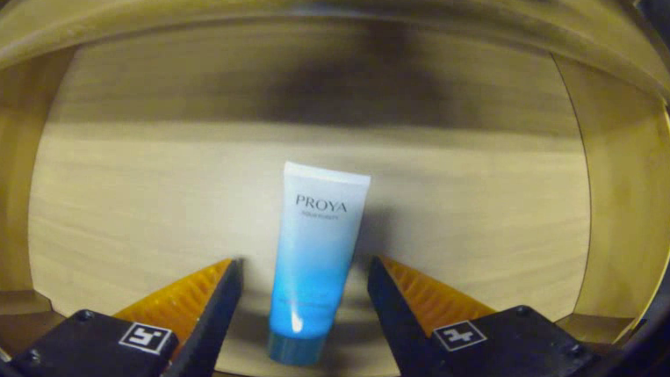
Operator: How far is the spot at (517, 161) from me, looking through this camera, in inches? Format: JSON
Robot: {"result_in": 6.4}
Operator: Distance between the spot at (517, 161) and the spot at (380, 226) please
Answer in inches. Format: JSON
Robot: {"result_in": 4.2}
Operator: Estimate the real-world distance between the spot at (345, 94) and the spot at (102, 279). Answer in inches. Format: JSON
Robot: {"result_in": 8.6}
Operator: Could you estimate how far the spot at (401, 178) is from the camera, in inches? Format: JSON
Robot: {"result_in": 6.2}
